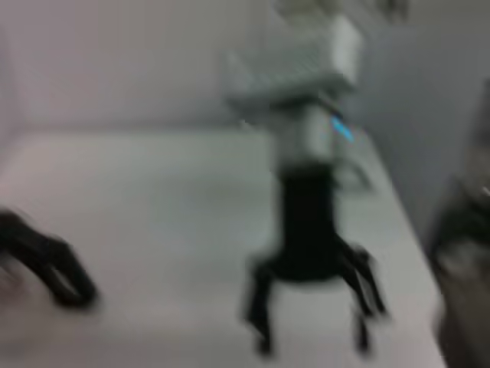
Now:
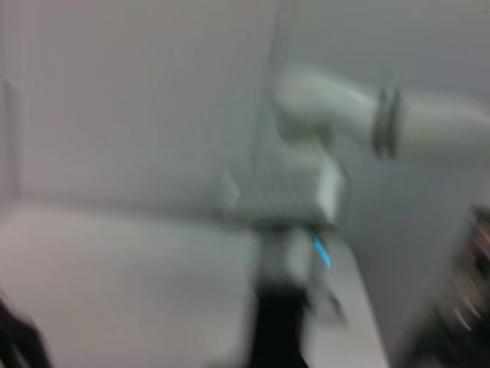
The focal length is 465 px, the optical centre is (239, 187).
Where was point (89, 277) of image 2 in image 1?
[151, 229]
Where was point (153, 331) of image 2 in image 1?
[218, 269]
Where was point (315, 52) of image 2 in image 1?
out of view
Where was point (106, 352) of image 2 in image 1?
[179, 291]
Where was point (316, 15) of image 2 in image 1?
out of view
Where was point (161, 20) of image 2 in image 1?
out of view
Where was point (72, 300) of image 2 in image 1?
[140, 251]
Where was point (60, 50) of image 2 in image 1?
[84, 16]
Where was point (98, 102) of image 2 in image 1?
[129, 61]
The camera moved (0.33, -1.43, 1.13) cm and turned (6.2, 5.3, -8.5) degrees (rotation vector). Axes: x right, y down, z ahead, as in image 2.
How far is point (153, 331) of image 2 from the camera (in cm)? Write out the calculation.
Match in image 1: (218, 269)
Lens distortion: small
Without the rotation = (218, 269) rotated by (-6.2, -5.3, 8.5) degrees = (157, 316)
Disparity in y = 316 - 331 = -15 px
Pixels from centre = 316 - 187 = 129 px
Depth = (focal length * move down - pixels from centre * move ahead) / disparity = (465 * (-1.43) - 129 * 1.13) / (-15) = (-664.95 - 145.77) / (-15) = -810.72 / (-15) = 54.0 cm
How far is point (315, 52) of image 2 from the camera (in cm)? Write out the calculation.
Match in image 1: out of view, so can't triangulate
Depth: about 71.2 cm
